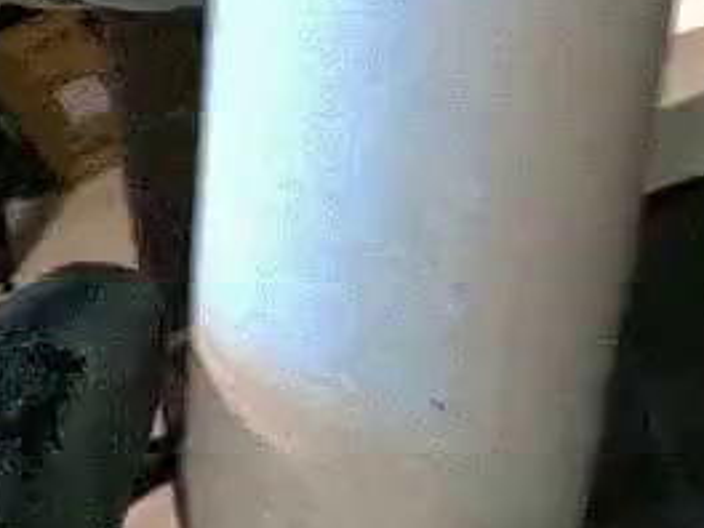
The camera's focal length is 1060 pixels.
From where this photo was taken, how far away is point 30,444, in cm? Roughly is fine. 7
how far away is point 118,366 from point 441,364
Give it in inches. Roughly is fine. 1
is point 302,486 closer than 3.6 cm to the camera nope
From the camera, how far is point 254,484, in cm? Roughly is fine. 9
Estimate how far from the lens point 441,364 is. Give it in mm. 82
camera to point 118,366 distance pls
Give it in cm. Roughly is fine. 9
